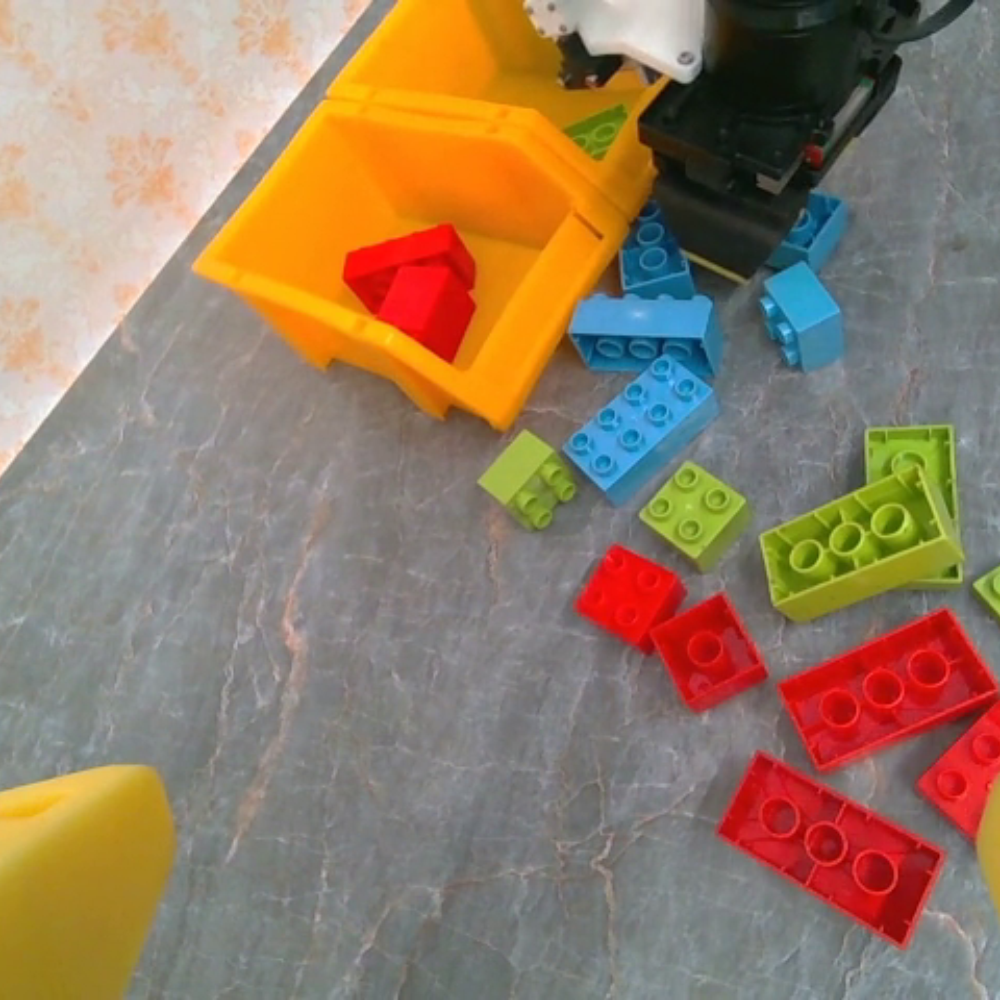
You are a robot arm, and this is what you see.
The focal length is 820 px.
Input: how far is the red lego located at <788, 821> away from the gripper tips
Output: 205 mm
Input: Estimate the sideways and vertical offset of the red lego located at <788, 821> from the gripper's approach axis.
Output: 72 mm to the right / 141 mm down
